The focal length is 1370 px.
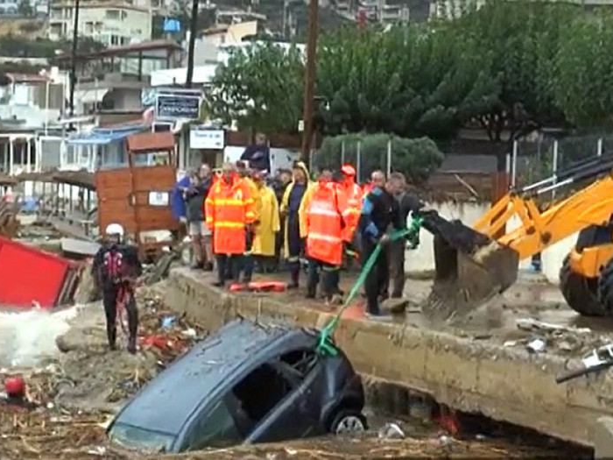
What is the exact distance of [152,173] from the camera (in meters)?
29.5

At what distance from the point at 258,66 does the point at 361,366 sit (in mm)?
26103

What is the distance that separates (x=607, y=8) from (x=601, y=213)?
3462cm

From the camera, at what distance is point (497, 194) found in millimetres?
25529

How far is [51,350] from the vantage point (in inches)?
753

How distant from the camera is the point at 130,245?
16889 mm

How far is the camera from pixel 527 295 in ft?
59.0

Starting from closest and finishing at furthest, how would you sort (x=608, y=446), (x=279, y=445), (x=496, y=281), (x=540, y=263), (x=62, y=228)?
1. (x=608, y=446)
2. (x=279, y=445)
3. (x=496, y=281)
4. (x=540, y=263)
5. (x=62, y=228)

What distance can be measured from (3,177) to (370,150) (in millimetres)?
30147

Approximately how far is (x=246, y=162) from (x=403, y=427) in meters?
8.87

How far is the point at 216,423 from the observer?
35.6 ft

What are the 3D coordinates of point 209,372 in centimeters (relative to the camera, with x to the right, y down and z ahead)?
(-79, 117, 1118)

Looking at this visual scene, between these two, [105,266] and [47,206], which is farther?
[47,206]

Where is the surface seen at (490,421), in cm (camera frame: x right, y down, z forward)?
(174, 181, 1301)

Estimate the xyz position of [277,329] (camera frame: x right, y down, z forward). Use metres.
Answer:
(-0.26, 0.86, 11.94)

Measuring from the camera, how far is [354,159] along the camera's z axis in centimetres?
2803

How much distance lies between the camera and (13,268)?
2892 centimetres

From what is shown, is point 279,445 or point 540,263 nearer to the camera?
point 279,445

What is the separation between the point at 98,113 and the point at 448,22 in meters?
31.5

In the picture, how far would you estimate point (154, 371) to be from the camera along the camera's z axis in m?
15.5

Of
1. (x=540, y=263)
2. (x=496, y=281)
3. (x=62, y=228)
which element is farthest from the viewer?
(x=62, y=228)

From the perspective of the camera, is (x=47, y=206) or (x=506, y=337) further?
(x=47, y=206)

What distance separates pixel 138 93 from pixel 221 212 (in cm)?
5459
